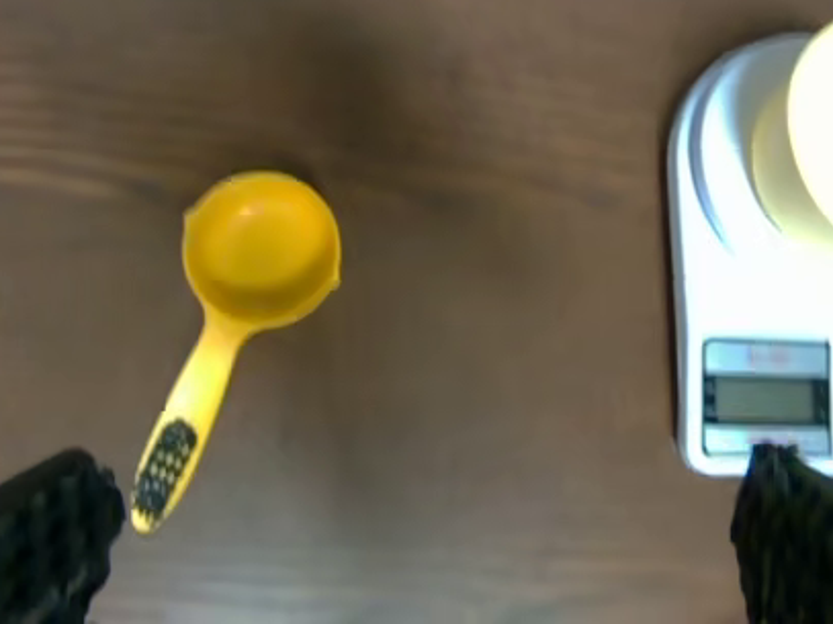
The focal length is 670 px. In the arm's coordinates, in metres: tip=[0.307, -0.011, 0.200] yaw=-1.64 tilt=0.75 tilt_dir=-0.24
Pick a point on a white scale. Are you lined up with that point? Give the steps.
White scale: pixel (821, 336)
Where the gripper would land if it went straight down: (354, 460)
Offset right in the image ≈ 0.220 m
Offset up in the image ≈ 0.058 m
Image right, in the arm's axes = (cos(yaw), sin(yaw)) = (cos(-1.64), sin(-1.64)) = (-0.069, -0.998)
Image up, in the arm's axes = (-sin(yaw), cos(yaw)) = (0.998, -0.069)
Move = offset right · image right + offset up · image up = 0.220 · (-0.069, -0.998) + 0.058 · (0.998, -0.069) = (0.043, -0.224) m
New position = tip + move = (0.307, -0.011) + (0.043, -0.224) = (0.350, -0.235) m
Distance to move = √(0.043² + (-0.224)²) = 0.228 m
Lined up (within 0.02 m)? 0.228 ≥ 0.02, so no
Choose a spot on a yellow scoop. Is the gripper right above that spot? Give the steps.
Yellow scoop: pixel (260, 242)
Where the gripper would land if it went straight down: (354, 460)
Offset right in the image ≈ -0.046 m
Offset up in the image ≈ 0.094 m
Image right, in the arm's axes = (cos(yaw), sin(yaw)) = (cos(-1.64), sin(-1.64)) = (-0.069, -0.998)
Image up, in the arm's axes = (-sin(yaw), cos(yaw)) = (0.998, -0.069)
Move = offset right · image right + offset up · image up = -0.046 · (-0.069, -0.998) + 0.094 · (0.998, -0.069) = (0.097, 0.039) m
New position = tip + move = (0.307, -0.011) + (0.097, 0.039) = (0.404, 0.028) m
Distance to move = √(0.097² + 0.039²) = 0.105 m
Lined up (within 0.02 m)? 0.105 ≥ 0.02, so no
